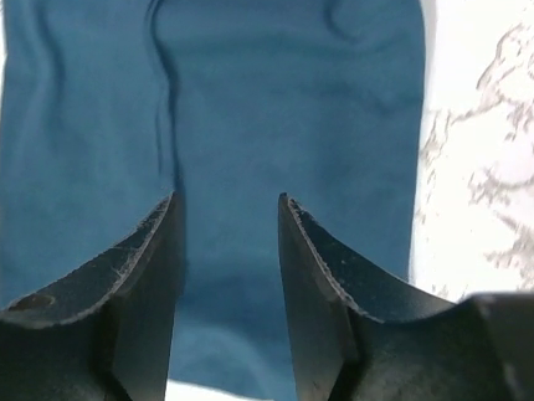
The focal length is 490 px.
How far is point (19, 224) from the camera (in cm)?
27.3
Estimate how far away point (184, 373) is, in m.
0.253
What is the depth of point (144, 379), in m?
0.088
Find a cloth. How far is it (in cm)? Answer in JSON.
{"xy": [216, 44], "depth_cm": 24.7}
